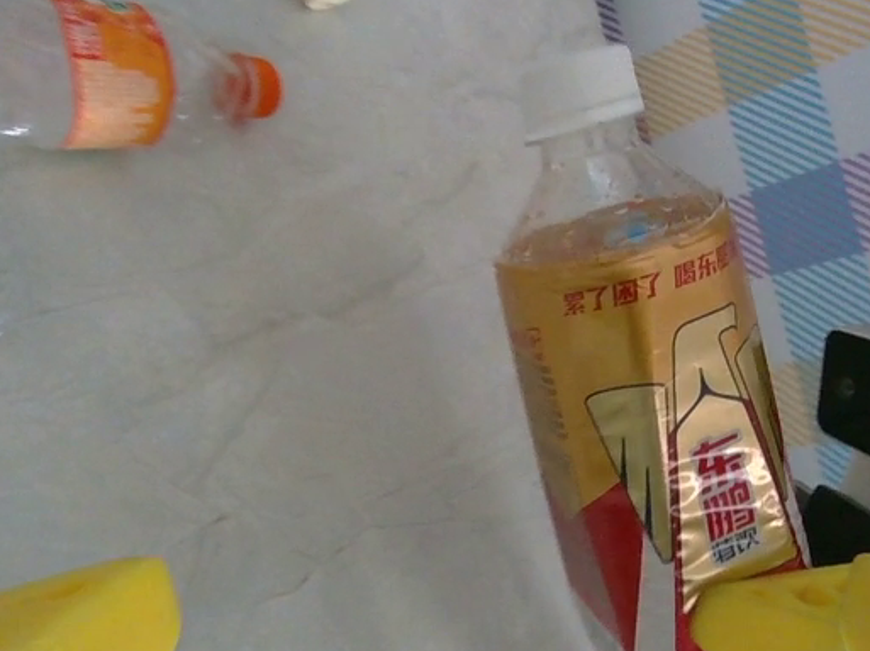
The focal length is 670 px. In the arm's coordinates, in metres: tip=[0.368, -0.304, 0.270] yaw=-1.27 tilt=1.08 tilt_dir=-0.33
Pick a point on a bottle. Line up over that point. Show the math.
Bottle: at (623, 211)
Where the gripper would land: (29, 581)
Gap right in the picture ~ 0.051 m
Gap up in the picture ~ 0.085 m
Picture right, in the arm's axes = (cos(yaw), sin(yaw)) = (cos(-1.27), sin(-1.27)) = (0.296, -0.955)
Picture up, in the arm's axes = (-sin(yaw), cos(yaw)) = (0.955, 0.296)
Move = gap right * picture right + gap up * picture up = 0.051 * (0.296, -0.955) + 0.085 * (0.955, 0.296) = (0.096, -0.024) m
New position = tip + move = (0.368, -0.304) + (0.096, -0.024) = (0.464, -0.328) m
Distance to move = sqrt(0.096**2 + (-0.024)**2) = 0.099 m
Lined up to begin with (within 0.02 m)? 0.099 >= 0.02, so no
